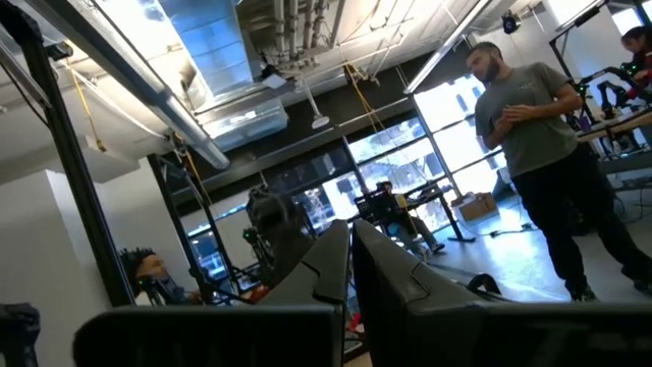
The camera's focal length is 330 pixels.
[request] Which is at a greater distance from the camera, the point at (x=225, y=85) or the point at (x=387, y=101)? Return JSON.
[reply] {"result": "point at (x=387, y=101)"}
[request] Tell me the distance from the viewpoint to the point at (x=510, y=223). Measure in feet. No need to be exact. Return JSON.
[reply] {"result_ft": 15}
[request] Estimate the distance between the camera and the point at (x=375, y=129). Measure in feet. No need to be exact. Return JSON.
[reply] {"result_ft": 18}
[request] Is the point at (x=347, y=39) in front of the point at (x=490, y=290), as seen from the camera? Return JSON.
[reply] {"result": false}
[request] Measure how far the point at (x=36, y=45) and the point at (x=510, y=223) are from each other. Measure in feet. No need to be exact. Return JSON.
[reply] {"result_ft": 17}
